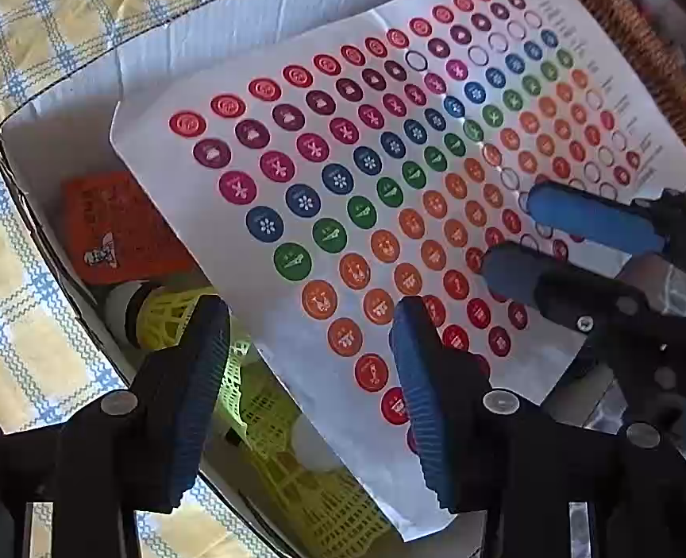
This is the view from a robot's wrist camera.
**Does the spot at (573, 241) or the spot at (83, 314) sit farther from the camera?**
the spot at (573, 241)

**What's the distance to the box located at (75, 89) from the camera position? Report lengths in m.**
0.134 m

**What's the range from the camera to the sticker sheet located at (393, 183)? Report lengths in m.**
0.163 m

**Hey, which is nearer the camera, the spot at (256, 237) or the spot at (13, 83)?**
the spot at (256, 237)

